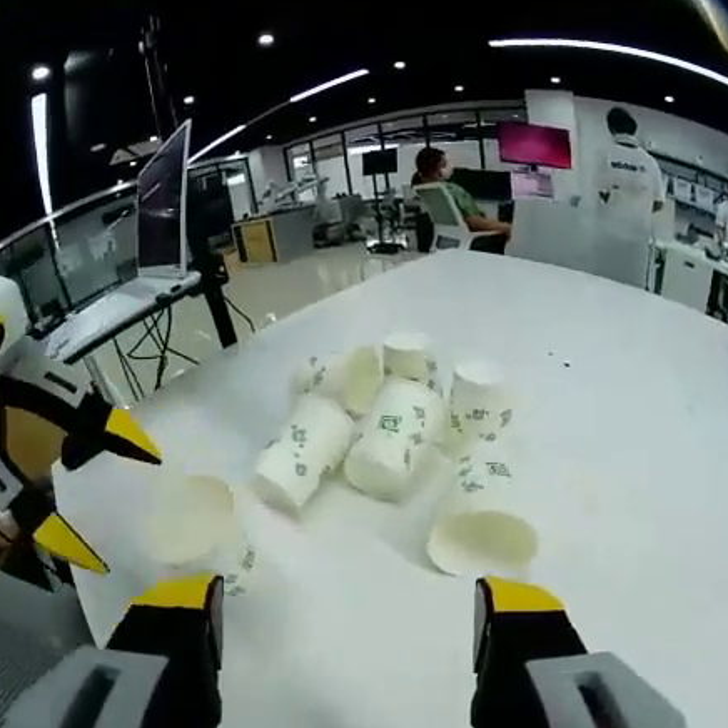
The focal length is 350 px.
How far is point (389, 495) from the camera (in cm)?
28.4
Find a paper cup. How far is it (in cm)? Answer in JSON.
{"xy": [313, 444], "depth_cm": 28.1}
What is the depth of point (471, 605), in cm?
20.2
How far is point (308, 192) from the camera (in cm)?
463.1
